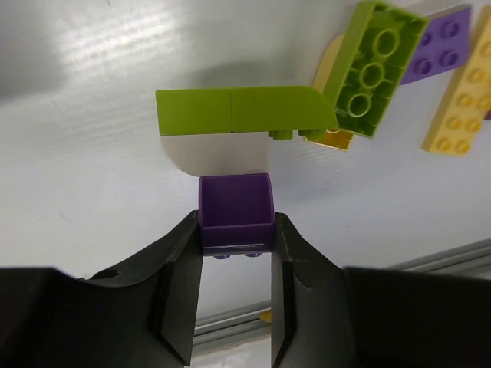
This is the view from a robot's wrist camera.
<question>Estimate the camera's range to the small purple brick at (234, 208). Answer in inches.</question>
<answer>Approx. 5.4 inches</answer>
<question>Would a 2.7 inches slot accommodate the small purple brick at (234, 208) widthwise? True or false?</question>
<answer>True</answer>
